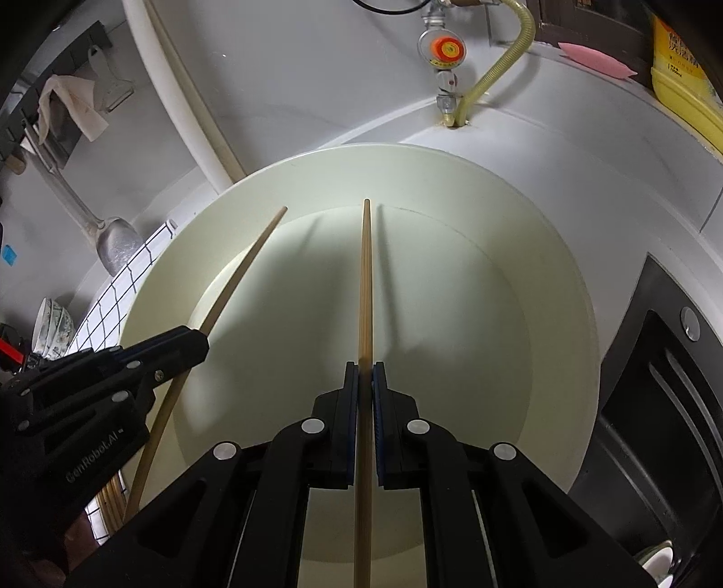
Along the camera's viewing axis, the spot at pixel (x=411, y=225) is 8.0 inches out.
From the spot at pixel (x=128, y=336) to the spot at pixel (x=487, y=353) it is 9.7 inches.
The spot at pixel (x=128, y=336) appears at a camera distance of 6.0 inches.
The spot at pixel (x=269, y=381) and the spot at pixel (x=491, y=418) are 5.3 inches apart.
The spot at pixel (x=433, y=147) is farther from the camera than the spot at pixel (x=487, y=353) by 6.3 inches.
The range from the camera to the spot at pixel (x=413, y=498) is 4.5 inches.
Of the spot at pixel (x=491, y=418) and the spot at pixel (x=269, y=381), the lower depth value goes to the spot at pixel (x=491, y=418).
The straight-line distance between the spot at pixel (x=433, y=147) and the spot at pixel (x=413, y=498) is 14.2 inches.
